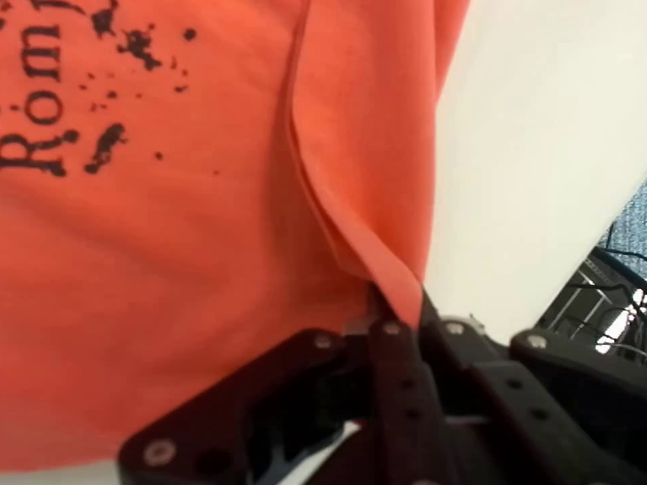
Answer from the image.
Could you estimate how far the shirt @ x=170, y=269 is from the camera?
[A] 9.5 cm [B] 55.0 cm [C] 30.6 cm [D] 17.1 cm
[D] 17.1 cm

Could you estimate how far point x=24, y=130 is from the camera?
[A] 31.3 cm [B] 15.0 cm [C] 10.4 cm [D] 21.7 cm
[B] 15.0 cm

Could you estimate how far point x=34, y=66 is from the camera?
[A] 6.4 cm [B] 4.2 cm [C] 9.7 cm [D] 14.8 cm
[D] 14.8 cm

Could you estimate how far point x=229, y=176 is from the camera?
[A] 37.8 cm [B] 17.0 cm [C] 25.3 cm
[B] 17.0 cm

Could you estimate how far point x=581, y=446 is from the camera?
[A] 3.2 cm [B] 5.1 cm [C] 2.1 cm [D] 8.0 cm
[D] 8.0 cm

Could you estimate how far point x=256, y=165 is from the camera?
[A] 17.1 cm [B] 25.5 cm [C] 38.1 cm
[A] 17.1 cm

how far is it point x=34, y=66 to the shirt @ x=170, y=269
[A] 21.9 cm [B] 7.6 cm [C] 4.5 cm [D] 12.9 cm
[B] 7.6 cm

